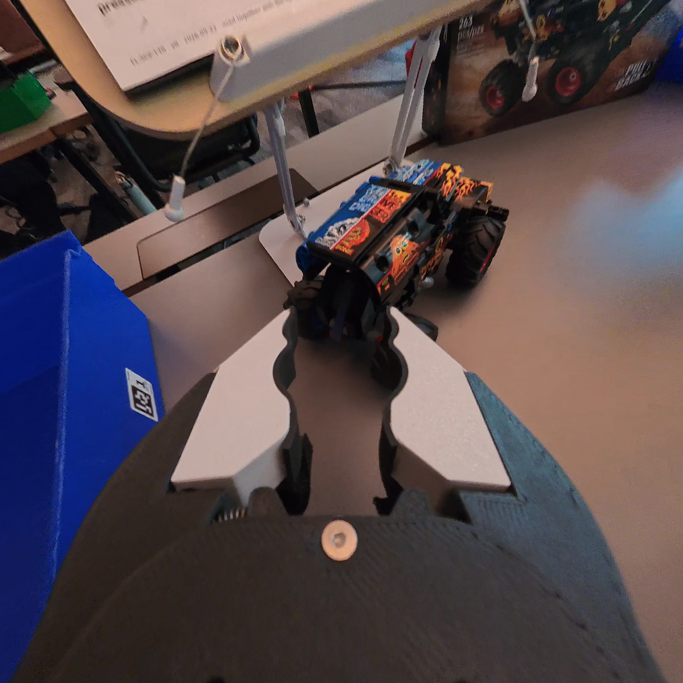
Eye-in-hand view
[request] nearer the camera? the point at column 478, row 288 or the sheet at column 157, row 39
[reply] the sheet at column 157, row 39
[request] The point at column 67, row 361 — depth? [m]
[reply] The depth is 0.161 m.
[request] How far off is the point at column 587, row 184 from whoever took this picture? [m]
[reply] About 0.301 m from the camera.
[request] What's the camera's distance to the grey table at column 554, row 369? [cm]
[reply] Its depth is about 20.7 cm.
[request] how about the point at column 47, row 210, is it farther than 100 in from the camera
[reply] nope
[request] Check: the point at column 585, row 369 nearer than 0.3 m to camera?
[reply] yep
